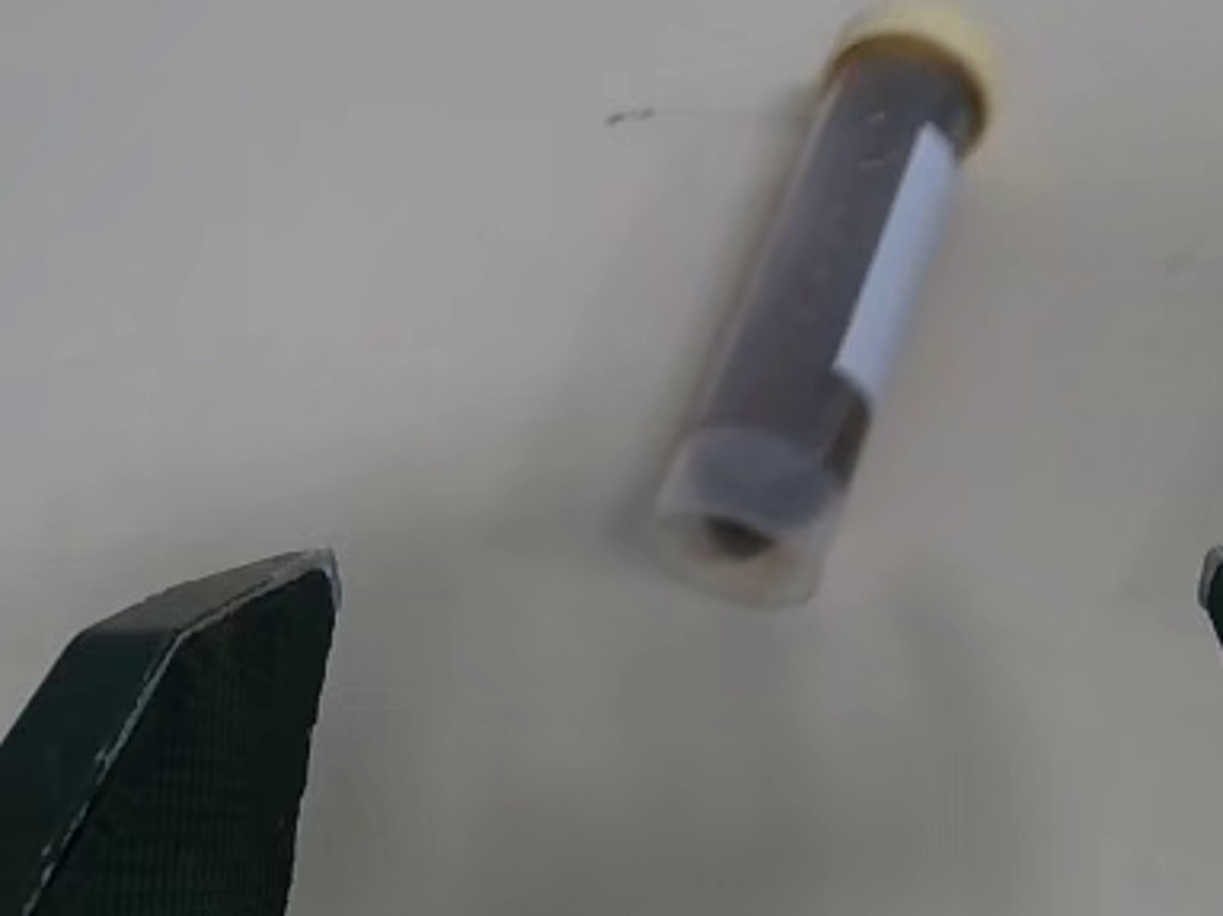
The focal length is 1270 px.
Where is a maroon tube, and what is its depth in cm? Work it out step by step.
Position in the image: (815, 304)
Opposite edges: (745, 273), (904, 332)
Size in the image = √((904 - 745)² + (332 - 273)²) = 170 px
Actual size ≈ 2.7 cm
Distance = focal length · actual size / size in the image = 1270 · 2.7 / 170 = 20.2 cm
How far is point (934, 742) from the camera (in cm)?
17.6
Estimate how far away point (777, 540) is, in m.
0.196
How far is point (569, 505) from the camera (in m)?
0.213
